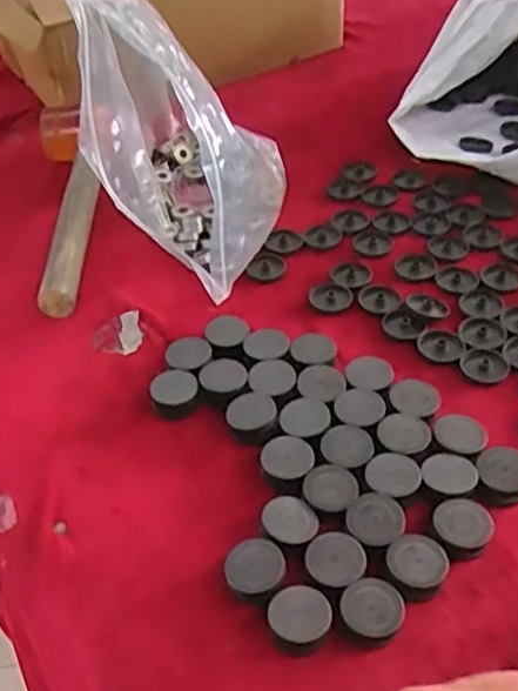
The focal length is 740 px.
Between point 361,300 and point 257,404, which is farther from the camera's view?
point 361,300

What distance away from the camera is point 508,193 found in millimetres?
674

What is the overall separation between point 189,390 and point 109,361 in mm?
83

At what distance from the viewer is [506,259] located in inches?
24.18

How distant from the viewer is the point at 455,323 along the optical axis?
0.56 meters

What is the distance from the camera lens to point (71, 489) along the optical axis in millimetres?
465

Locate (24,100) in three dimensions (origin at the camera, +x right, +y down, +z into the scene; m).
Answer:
(-0.280, -0.291, 0.895)

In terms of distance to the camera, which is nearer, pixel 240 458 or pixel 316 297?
pixel 240 458

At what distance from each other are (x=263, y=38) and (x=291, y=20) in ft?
0.12

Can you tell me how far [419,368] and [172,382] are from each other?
17.5cm

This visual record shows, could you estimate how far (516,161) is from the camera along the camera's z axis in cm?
63.8

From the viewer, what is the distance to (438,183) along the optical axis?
27.80 inches

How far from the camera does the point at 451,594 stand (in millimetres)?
402

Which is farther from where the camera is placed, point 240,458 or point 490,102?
point 490,102

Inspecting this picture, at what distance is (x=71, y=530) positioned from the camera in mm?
446

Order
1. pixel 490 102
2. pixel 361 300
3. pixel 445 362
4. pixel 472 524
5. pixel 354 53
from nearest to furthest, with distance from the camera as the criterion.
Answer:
pixel 472 524 → pixel 445 362 → pixel 361 300 → pixel 490 102 → pixel 354 53

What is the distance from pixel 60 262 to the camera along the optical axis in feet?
2.02

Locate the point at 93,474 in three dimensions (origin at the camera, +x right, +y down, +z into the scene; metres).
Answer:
(-0.108, 0.084, 0.476)

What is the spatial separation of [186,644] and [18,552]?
0.12 metres

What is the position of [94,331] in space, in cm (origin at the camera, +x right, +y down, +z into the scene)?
(-12.9, -1.0, 57.9)

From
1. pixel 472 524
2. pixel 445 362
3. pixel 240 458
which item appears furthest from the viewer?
pixel 445 362

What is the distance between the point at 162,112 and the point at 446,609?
524 millimetres

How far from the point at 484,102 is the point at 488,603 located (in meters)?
0.59
